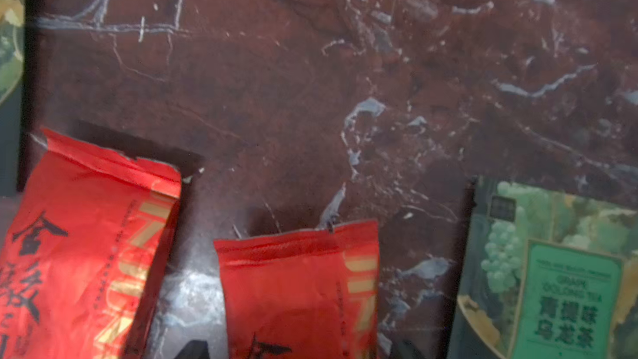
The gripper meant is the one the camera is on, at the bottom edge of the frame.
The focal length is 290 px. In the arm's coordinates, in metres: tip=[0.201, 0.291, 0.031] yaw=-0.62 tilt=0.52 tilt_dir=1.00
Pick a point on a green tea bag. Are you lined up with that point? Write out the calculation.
Green tea bag: pixel (565, 292)
Where the gripper would land: (299, 355)
Gap right in the picture ≈ 0.099 m
Gap up in the picture ≈ 0.016 m
Picture right, in the arm's axes = (cos(yaw), sin(yaw)) = (cos(-0.62), sin(-0.62)) = (0.814, -0.581)
Picture up, in the arm's axes = (-sin(yaw), cos(yaw)) = (0.581, 0.814)
Move = gap right * picture right + gap up * picture up = 0.099 * (0.814, -0.581) + 0.016 * (0.581, 0.814) = (0.090, -0.044) m
Goal = tip + move = (0.201, 0.291) + (0.090, -0.044) = (0.291, 0.247) m
Distance to move = sqrt(0.090^2 + (-0.044)^2) = 0.100 m
Lined up (within 0.02 m)? 0.100 >= 0.02, so no
